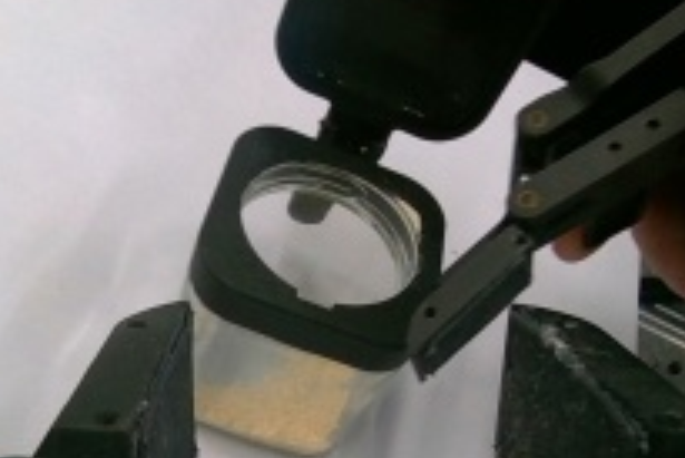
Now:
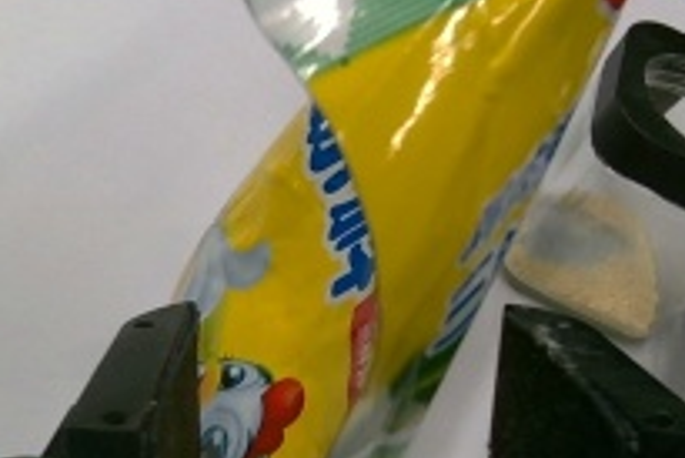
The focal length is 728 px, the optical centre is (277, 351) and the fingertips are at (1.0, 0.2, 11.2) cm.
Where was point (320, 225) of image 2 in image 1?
out of view
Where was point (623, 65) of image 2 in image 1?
[224, 190]
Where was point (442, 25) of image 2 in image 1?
out of view
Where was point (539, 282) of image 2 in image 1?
[207, 408]
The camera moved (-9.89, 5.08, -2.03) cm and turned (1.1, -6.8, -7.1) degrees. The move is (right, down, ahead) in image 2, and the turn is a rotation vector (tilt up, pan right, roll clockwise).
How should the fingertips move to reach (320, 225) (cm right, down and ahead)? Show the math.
In image 1: out of view, so can't triangulate
Depth by eye ≈ 10.0 cm
Right of the camera = (x − centre x) × depth / focal length = (320 − 277) × 10.0 / 728 = 0.6 cm
Down from the camera = (y − centre y) × depth / focal length = (225 − 351) × 10.0 / 728 = -1.7 cm
Offset = (right, down, depth) − fingertips = (0.6, -1.7, 10.0) − (1.0, 0.2, 11.2) = (-0.4, -1.9, -1.2) cm
Would closing now pinch that exact spot? no
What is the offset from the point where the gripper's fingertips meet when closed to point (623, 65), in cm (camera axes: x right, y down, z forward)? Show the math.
In image 1: (224, 190)
Lens distortion: small
Without the rotation = (224, 190) rotated by (-1.1, 6.8, 7.1) degrees = (330, 205)
Parallax in x = 330 − 623 = -293 px
Pixels from centre = 330 − 277 = 53 px
Depth = (focal length × move right − pixels from centre × move ahead) / parallax = (728 × (-9.89) − 53 × (-2.03)) / (-293) = (-7199.92 − (-107.59)) / (-293) = -7092.33 / (-293) = 24.2 cm
Right of the camera = (x − centre x) × depth / focal length = (623 − 277) × 24.2 / 728 = 11.5 cm
Down from the camera = (y − centre y) × depth / focal length = (65 − 351) × 24.2 / 728 = -9.5 cm
Offset = (right, down, depth) − fingertips = (11.5, -9.5, 24.2) − (1.0, 0.2, 11.2) = (10.5, -9.7, 13.0) cm
Would closing now pinch that exact spot? no
